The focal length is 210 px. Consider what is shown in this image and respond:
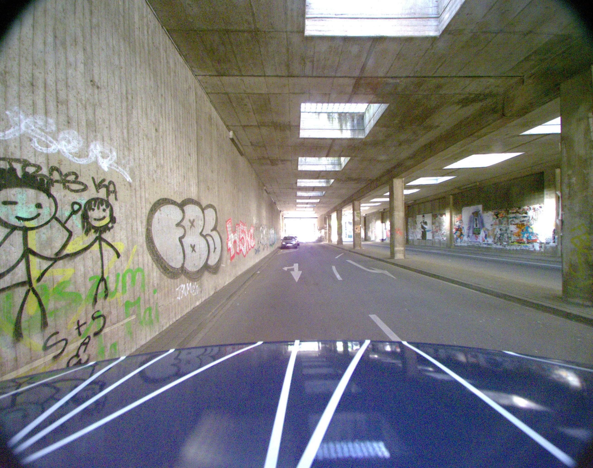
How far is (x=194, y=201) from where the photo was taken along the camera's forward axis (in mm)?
4445

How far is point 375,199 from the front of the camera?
73.6 ft

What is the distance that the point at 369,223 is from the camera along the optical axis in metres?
37.8

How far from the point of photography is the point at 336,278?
7682 mm

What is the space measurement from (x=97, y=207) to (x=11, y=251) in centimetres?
80

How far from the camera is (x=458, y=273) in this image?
7.24 meters

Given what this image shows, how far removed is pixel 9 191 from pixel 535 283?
10.6 meters

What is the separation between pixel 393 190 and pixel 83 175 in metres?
11.0

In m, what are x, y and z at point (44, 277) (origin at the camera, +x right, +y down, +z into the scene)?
(-2.15, 0.35, 1.77)

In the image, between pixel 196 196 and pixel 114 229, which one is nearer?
pixel 114 229

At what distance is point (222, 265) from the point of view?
19.8 feet

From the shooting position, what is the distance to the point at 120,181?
101 inches

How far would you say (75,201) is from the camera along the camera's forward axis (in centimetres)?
203

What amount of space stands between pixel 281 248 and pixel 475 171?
17896mm

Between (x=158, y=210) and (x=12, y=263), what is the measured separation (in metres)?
1.81

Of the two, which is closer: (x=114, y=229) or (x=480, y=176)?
(x=114, y=229)

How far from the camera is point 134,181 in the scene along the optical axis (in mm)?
2803

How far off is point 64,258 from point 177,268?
1.84 metres

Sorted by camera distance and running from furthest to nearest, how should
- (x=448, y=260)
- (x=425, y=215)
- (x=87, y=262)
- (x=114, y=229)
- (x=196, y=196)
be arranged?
1. (x=425, y=215)
2. (x=448, y=260)
3. (x=196, y=196)
4. (x=114, y=229)
5. (x=87, y=262)

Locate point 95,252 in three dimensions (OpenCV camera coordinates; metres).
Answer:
(-2.17, 0.18, 2.24)

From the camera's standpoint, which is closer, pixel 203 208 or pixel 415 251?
pixel 203 208

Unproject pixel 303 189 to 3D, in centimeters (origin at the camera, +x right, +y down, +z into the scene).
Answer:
(41, -344, 1533)

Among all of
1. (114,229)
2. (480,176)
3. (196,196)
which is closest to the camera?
(114,229)
